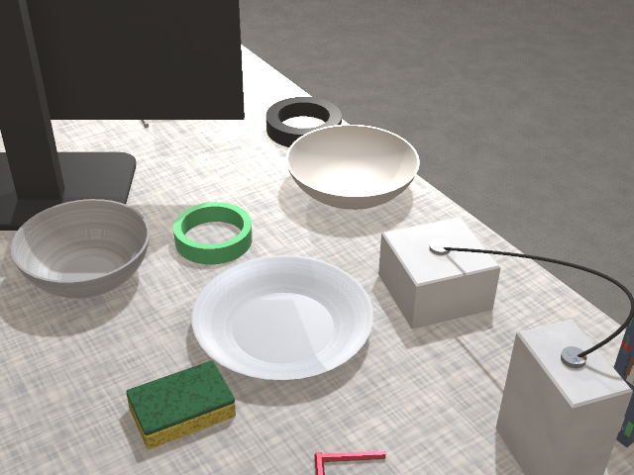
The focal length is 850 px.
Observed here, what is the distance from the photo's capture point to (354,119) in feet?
8.482

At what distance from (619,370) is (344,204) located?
404 mm

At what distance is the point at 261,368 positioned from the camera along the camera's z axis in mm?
865

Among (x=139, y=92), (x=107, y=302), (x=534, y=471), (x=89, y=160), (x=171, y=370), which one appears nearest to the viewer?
(x=534, y=471)

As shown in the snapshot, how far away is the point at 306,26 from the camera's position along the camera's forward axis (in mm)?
3112

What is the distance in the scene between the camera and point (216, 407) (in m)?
0.806

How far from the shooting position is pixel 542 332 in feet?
2.426

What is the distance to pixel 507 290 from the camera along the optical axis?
3.219 feet

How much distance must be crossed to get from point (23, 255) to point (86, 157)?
0.248m

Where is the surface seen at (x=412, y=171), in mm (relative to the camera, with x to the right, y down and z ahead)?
(124, -86, 1109)

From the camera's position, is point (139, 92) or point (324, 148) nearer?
point (139, 92)

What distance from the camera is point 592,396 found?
68.2 centimetres

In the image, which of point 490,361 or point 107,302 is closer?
point 490,361

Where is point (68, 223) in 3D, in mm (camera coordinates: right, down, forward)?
(-297, -17, 1019)

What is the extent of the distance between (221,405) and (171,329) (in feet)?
0.484

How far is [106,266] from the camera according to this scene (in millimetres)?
1000

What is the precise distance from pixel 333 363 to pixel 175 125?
21.73 inches

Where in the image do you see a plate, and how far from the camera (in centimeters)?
(282, 318), 93.5 centimeters
